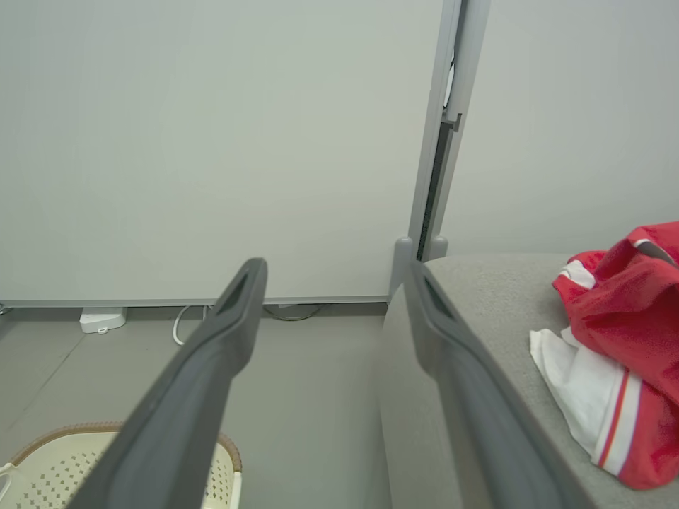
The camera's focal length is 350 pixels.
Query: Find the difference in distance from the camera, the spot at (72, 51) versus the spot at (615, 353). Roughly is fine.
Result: 11 in
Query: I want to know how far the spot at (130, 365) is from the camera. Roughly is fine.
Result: 29 in
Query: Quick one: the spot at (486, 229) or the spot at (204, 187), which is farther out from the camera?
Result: the spot at (486, 229)
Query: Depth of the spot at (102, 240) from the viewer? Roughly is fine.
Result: 28 in
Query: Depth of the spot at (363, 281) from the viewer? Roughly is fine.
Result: 32 in
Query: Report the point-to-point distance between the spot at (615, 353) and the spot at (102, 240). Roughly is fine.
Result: 33 in
